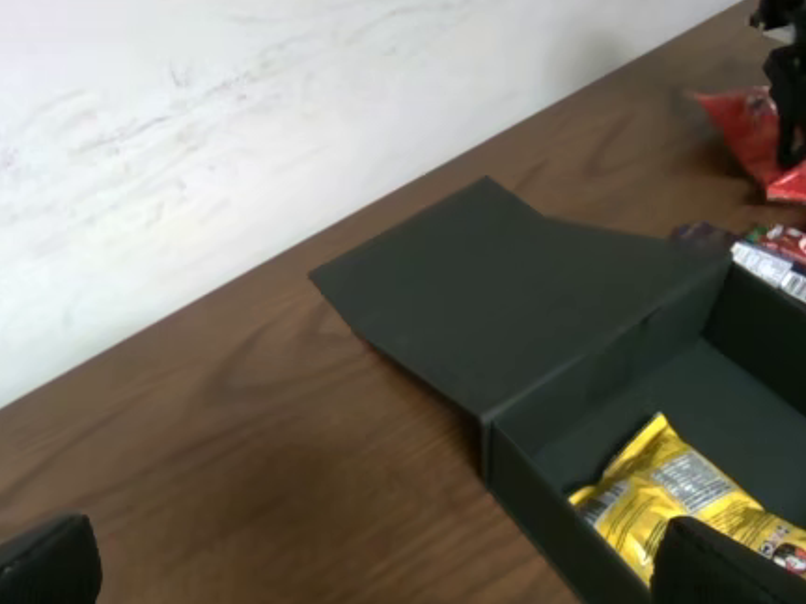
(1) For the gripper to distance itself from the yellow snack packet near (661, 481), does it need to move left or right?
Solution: left
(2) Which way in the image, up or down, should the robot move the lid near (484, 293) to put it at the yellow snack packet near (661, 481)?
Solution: down
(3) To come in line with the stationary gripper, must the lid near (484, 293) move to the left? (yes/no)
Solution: Yes.
